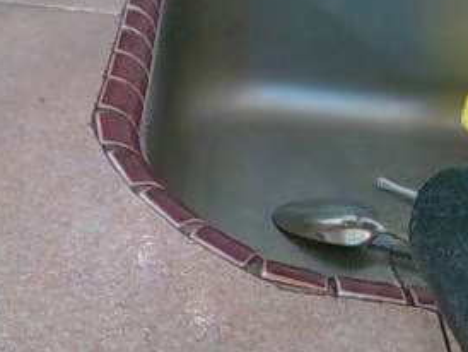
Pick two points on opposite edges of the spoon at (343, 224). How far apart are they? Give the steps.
Real size: about 7.6 cm
Edge pixels: (275, 210), (397, 236)
Size in pixels = sqrt((397 - 275)^2 + (236 - 210)^2) = 125 px
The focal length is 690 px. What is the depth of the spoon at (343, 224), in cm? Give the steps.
Depth = focal length * real size / size in pixels = 690 * 7.6 / 125 = 42.0 cm
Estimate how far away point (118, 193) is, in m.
0.20
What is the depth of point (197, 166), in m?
0.44
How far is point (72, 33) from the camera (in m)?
0.28
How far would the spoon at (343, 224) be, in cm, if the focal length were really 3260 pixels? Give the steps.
Depth = focal length * real size / size in pixels = 3260 * 7.6 / 125 = 198.2 cm
